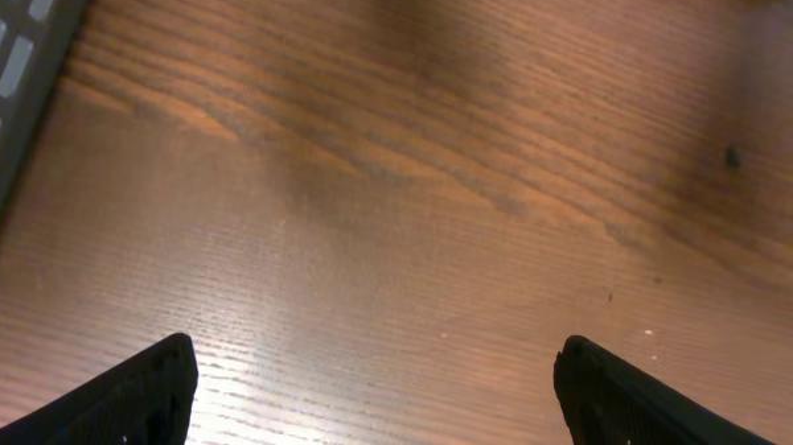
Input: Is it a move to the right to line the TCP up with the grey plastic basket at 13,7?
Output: no
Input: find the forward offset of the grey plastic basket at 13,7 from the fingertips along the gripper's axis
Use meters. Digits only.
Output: 0.112
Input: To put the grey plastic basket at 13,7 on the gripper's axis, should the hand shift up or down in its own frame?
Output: up
